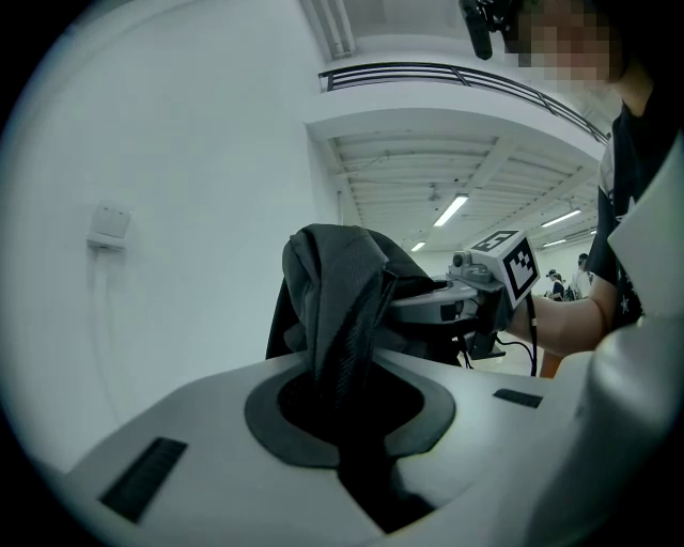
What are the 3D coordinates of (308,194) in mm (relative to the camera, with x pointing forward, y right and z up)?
(1076, -250, 558)

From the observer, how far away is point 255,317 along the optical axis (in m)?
0.541

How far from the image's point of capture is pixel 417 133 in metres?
1.250

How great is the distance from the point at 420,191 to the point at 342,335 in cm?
293.8

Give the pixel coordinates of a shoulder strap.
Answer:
(342, 310)

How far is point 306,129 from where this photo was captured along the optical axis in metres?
0.988

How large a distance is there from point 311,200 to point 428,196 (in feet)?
7.460

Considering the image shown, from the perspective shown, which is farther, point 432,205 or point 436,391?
point 432,205

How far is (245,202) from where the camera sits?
498 millimetres

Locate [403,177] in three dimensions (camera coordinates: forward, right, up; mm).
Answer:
(2040, 861, 1362)

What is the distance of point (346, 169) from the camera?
1918 mm

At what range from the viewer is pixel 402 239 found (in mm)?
4867

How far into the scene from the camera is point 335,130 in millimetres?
1065

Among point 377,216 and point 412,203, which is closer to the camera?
point 412,203

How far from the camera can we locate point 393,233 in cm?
444.9

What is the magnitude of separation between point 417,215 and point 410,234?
1300mm

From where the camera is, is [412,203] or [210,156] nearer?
[210,156]

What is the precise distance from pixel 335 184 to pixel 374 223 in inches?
82.66
